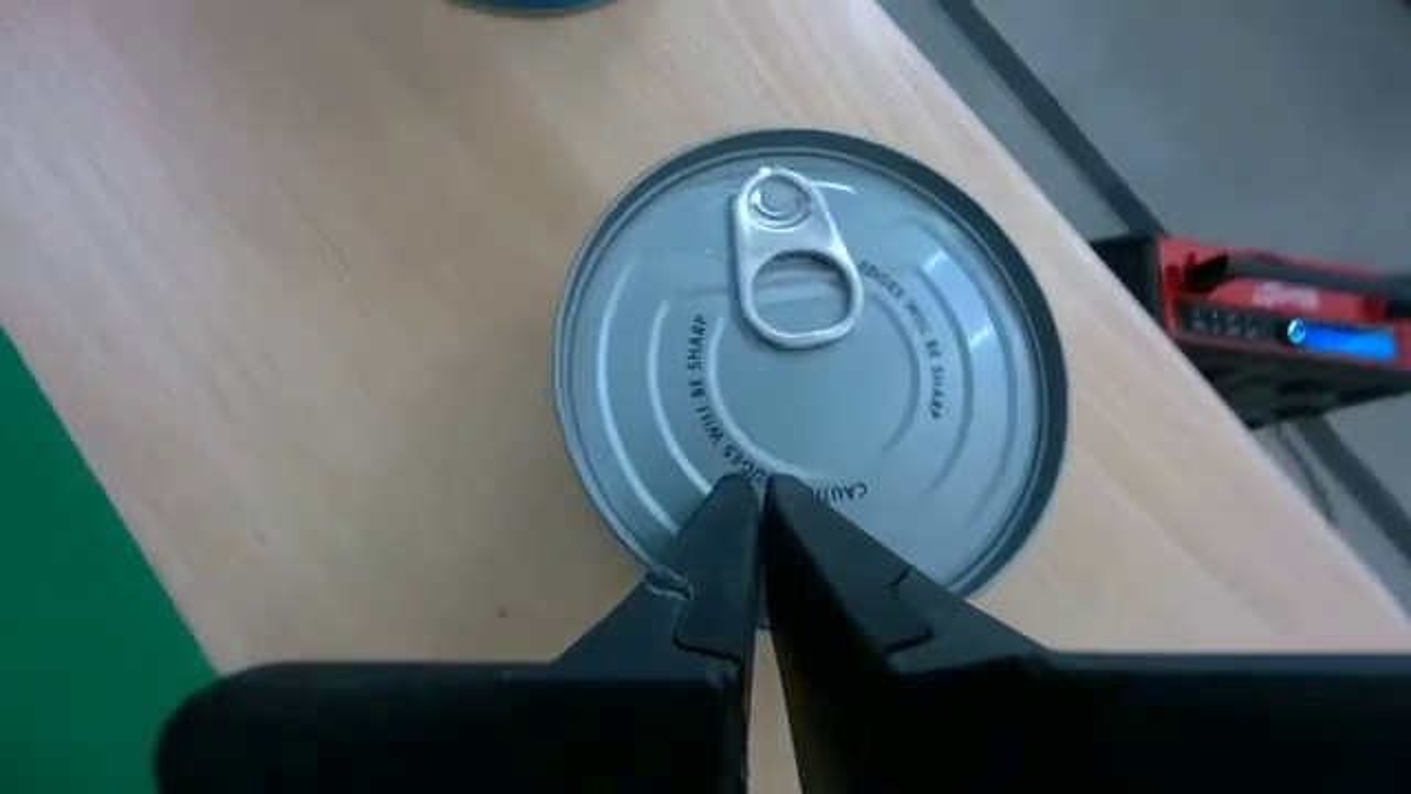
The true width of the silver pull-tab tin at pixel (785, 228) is 1.9 cm.
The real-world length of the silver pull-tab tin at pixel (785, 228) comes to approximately 3.3 cm.
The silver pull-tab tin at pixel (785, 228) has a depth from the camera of 12.9 cm.
